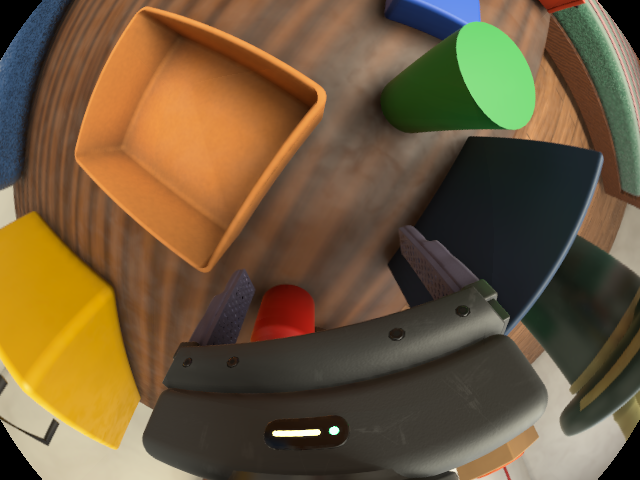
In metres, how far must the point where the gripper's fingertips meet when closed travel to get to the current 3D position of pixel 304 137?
0.097

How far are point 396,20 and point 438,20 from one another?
0.044 meters

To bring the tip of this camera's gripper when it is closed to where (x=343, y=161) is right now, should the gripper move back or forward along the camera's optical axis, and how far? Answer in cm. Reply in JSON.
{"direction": "forward", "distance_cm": 5.1}

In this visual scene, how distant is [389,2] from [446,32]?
64 millimetres

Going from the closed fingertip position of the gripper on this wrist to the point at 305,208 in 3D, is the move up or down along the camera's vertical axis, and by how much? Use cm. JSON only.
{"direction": "up", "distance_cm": 4.7}

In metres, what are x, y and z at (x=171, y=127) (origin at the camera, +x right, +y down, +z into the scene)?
(-0.157, -0.119, 0.175)

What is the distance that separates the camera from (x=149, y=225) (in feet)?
0.472

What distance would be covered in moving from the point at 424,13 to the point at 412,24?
2.7cm

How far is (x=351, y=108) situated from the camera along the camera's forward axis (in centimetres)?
18.2

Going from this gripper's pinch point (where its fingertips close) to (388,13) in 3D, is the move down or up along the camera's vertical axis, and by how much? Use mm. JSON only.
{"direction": "up", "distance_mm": 235}

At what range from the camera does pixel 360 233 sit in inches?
9.17

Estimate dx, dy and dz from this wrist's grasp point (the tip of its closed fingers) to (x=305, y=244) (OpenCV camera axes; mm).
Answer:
(-17, -10, 85)

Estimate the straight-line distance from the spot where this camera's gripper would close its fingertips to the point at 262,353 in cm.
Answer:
9.6

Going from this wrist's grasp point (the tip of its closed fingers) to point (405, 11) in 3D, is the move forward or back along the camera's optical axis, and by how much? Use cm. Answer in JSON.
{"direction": "back", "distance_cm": 3.8}

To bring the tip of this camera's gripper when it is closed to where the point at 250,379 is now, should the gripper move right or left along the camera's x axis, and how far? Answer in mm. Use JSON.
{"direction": "left", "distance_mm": 21}

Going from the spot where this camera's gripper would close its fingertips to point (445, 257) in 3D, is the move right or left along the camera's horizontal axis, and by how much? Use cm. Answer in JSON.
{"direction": "right", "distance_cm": 6.0}

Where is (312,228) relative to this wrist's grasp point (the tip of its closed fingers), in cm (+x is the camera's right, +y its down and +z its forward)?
(-1.0, -2.7, 7.8)

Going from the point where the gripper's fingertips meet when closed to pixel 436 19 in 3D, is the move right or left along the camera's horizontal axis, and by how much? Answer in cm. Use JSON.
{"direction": "right", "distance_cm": 10.6}

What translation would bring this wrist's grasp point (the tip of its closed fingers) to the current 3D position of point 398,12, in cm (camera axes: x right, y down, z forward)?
(7.2, -22.9, -3.3)

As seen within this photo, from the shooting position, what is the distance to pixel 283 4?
0.428 ft
